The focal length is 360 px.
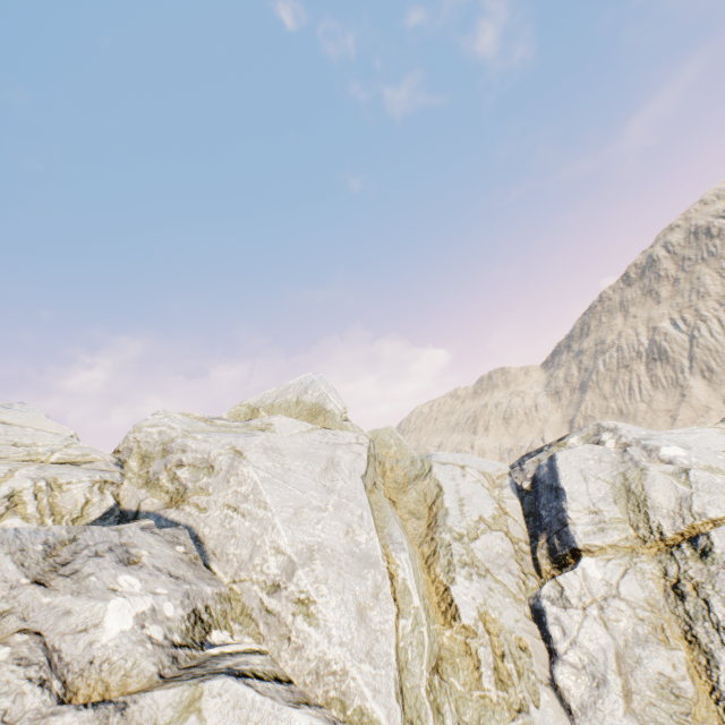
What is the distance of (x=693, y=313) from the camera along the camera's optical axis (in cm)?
6134

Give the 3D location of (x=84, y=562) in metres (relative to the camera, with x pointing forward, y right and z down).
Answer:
(6.09, -4.67, 3.36)

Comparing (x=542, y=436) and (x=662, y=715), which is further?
(x=542, y=436)

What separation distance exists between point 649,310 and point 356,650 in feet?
296

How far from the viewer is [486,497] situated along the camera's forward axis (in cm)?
1111

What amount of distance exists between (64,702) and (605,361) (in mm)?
86094

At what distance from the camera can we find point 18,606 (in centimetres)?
524

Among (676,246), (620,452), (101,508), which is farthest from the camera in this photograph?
(676,246)

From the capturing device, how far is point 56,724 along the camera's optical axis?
439cm

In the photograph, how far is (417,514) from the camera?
34.4 feet

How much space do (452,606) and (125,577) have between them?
248 inches

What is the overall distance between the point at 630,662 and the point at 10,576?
34.2 feet

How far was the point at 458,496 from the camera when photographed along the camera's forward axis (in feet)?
35.1

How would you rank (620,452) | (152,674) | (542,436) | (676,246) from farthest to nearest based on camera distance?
(676,246) > (542,436) > (620,452) > (152,674)

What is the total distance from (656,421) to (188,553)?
213ft

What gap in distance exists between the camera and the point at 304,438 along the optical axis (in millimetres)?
10406

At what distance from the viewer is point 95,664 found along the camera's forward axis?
501 centimetres

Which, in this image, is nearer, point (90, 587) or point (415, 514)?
point (90, 587)

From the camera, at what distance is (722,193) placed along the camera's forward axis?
7700 centimetres

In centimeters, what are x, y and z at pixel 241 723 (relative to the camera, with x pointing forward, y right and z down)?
(479, -159, 477)

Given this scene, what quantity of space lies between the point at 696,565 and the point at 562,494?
2801 millimetres

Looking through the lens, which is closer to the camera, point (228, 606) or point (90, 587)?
point (90, 587)

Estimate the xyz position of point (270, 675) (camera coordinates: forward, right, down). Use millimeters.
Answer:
(5469, -1393, 4725)
